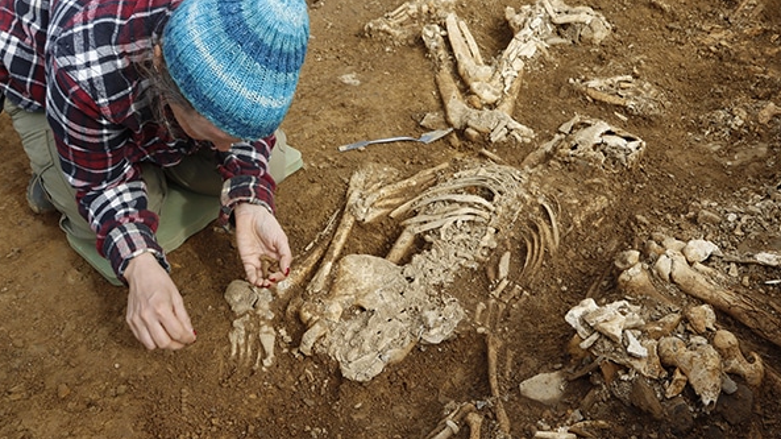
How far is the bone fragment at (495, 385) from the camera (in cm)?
237.9
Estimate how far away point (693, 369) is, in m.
2.145
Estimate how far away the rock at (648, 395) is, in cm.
212.7
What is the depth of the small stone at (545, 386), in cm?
230.7
